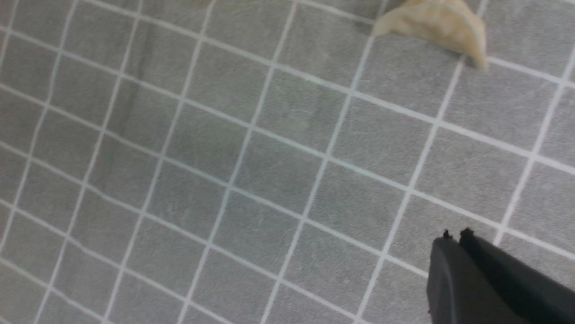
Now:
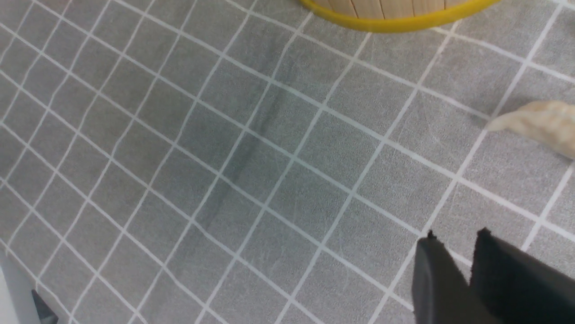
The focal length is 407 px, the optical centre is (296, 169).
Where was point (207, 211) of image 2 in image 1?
[100, 172]
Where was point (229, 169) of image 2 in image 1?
[113, 122]
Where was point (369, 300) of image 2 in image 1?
[286, 230]
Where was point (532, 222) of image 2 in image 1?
[430, 125]
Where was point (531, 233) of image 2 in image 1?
[430, 136]
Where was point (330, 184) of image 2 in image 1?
[227, 120]
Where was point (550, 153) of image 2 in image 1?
[438, 51]
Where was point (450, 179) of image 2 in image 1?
[345, 94]
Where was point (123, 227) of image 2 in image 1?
[12, 204]
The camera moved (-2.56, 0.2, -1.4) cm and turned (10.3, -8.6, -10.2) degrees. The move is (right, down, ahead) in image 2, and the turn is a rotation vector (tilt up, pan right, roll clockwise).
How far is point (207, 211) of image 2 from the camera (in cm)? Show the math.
Same point in image 1: (100, 172)
Lens distortion: small
Without the rotation = (100, 172) rotated by (-10.3, 8.6, 10.2) degrees = (165, 215)
Shift in x = 165 - 207 = -42 px
Pixels from centre = 165 - 296 = -131 px
Depth = (focal length × move right - pixels from centre × move ahead) / shift = (407 × (-2.56) - (-131) × (-1.4)) / (-42) = (-1041.92 - 183.4) / (-42) = -1225.32 / (-42) = 29.2 cm
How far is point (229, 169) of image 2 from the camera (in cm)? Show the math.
Same point in image 1: (113, 122)
Lens distortion: small
Without the rotation = (113, 122) rotated by (-10.3, 8.6, 10.2) degrees = (188, 171)
Shift in x = 188 - 229 = -41 px
Pixels from centre = 188 - 296 = -108 px
Depth = (focal length × move right - pixels from centre × move ahead) / shift = (407 × (-2.56) - (-108) × (-1.4)) / (-41) = (-1041.92 - 151.2) / (-41) = -1193.12 / (-41) = 29.1 cm
